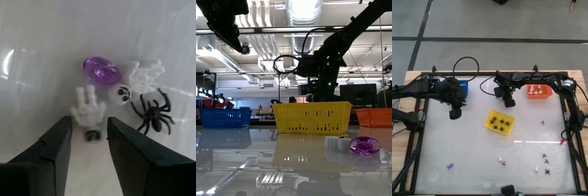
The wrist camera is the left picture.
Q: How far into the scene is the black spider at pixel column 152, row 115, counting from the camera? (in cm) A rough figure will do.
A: I'd estimate 11 cm.
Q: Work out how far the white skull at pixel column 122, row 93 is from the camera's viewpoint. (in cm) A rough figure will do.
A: It's about 10 cm away.
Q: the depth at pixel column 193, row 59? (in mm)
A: Its depth is about 119 mm.
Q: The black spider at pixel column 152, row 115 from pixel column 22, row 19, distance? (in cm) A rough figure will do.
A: Somewhere around 9 cm.
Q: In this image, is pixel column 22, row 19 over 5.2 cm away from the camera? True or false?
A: True.
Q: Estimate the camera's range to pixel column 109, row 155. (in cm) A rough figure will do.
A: Approximately 11 cm.
